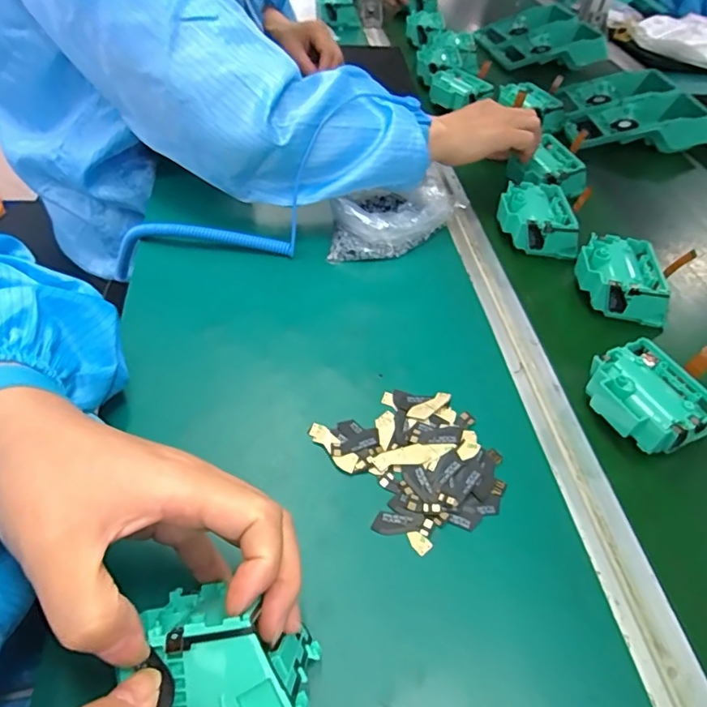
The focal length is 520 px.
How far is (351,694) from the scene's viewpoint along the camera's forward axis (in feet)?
0.833

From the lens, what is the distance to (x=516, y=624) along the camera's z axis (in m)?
0.283

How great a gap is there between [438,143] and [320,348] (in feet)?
0.824

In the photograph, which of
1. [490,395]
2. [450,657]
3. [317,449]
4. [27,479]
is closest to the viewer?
[27,479]

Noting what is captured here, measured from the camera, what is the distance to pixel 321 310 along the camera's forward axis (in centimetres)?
44.8

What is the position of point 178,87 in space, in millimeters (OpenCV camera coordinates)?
(-139, -211, 412)

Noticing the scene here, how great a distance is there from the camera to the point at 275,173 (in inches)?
17.72

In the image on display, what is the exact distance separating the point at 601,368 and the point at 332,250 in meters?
0.249

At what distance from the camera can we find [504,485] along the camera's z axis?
0.337 metres

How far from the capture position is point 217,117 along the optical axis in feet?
1.361

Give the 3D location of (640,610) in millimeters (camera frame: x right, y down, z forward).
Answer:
(162, 145, 292)

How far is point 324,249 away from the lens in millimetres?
495

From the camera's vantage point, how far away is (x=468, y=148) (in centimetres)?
51.9

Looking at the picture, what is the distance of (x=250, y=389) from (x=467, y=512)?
0.175m

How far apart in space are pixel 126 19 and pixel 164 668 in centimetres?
44.4

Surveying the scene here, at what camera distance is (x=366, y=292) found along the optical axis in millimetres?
469

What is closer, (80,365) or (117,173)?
(80,365)

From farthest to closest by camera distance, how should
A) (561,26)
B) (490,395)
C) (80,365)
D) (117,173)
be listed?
(561,26) > (117,173) > (490,395) > (80,365)

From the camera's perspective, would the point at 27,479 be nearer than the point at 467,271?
Yes

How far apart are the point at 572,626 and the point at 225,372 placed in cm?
28.1

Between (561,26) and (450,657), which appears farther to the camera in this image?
(561,26)

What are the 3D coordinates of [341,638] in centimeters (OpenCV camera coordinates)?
(-0.6, 14.8, 27.0)

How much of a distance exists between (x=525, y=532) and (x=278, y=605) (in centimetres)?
16.9
